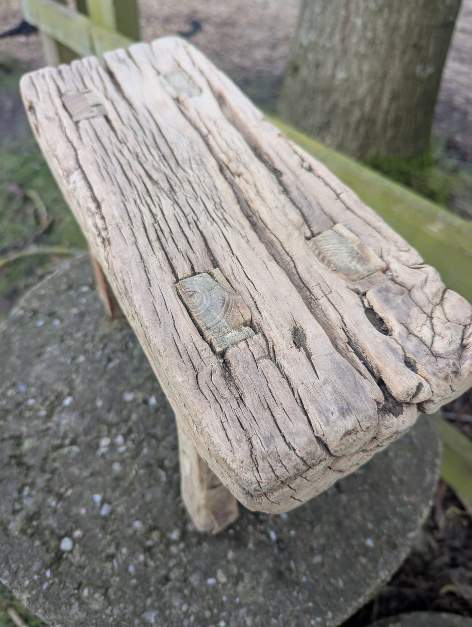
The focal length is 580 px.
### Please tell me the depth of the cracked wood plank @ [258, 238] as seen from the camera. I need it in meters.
About 0.512 m from the camera.

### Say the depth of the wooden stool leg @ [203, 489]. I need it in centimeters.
It's roughly 58.3 cm from the lens.

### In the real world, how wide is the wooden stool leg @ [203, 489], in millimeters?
Somewhere near 43 mm.

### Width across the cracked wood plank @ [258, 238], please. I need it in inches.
roughly 8.5 in

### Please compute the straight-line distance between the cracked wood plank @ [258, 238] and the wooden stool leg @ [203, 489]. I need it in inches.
~10.2 in

